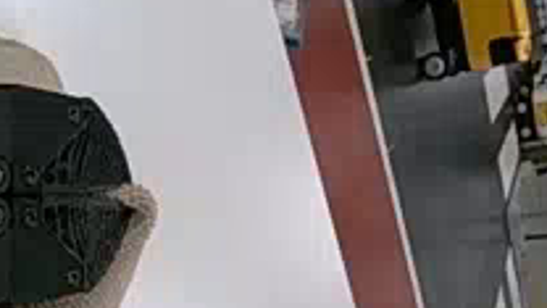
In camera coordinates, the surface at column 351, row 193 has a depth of 103.3 in.
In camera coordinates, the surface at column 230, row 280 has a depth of 16.3 in.
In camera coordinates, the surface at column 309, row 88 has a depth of 96.0 in.
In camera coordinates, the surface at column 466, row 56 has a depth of 156.0 in.
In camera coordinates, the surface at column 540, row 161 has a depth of 320.7 in.
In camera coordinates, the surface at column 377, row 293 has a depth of 107.5 in.
